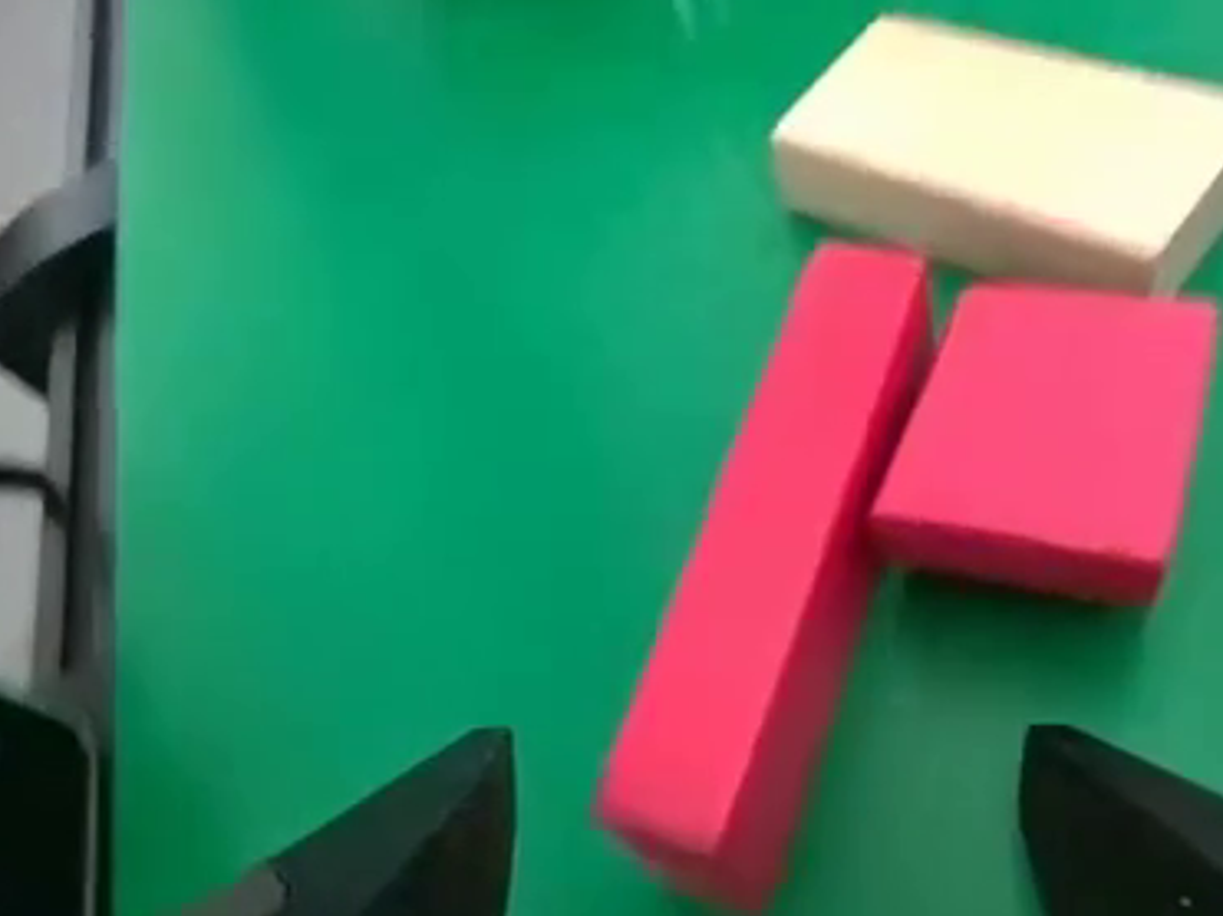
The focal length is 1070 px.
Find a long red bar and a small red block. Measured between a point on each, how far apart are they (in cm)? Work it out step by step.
Long red bar: at (763, 565), depth ≈ 11.4 cm
Small red block: at (1049, 433), depth ≈ 11.7 cm
Gap across the image ≈ 3.5 cm
Depth gap = 11.7 − 11.4 = 0.3 cm
Straight-line distance = √(gap across the image² + depth gap²) = √(3.5² + 0.3²) = 3.5 cm
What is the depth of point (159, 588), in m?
0.176
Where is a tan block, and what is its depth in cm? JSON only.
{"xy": [1020, 149], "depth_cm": 14.6}
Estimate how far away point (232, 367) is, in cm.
19.8
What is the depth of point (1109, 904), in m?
0.088
